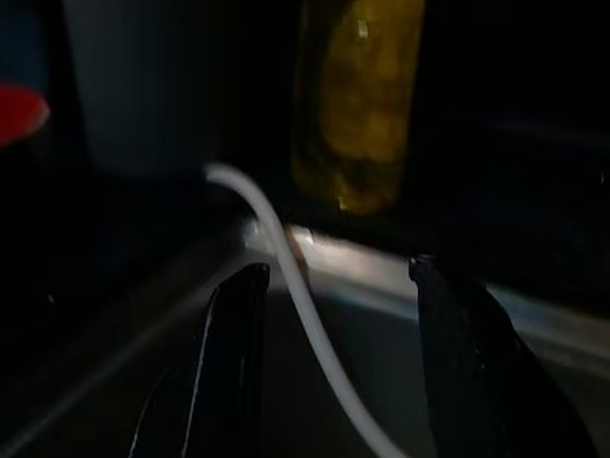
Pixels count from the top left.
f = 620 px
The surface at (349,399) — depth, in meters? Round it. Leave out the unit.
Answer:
0.36
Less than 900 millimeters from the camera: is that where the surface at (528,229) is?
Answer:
Yes.
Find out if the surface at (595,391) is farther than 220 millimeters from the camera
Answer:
Yes.
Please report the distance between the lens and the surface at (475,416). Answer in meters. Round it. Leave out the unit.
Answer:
0.08
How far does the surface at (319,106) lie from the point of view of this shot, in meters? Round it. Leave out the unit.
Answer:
0.41
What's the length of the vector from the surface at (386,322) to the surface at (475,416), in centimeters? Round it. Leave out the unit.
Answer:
30
